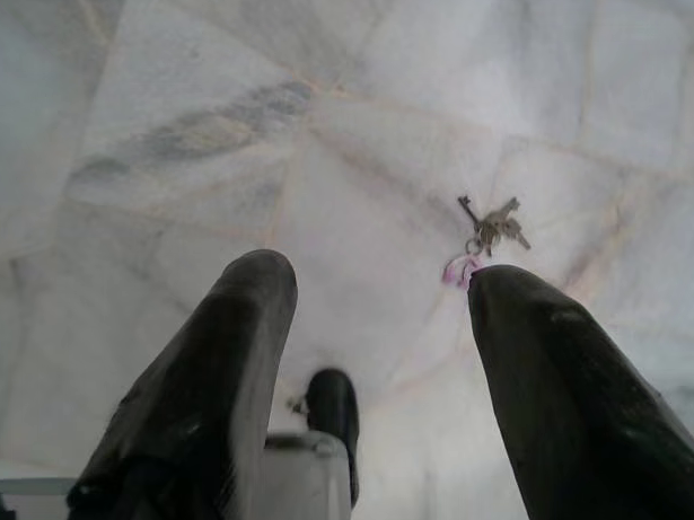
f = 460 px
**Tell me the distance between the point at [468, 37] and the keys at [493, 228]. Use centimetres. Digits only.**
32

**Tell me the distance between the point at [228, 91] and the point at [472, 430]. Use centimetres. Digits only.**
64

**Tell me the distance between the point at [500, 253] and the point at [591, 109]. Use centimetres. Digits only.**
28

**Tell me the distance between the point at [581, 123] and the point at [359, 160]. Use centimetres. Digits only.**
36

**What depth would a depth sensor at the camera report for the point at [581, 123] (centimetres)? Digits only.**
73

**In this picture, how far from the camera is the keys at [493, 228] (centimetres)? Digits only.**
70

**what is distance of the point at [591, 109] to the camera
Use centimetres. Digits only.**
73

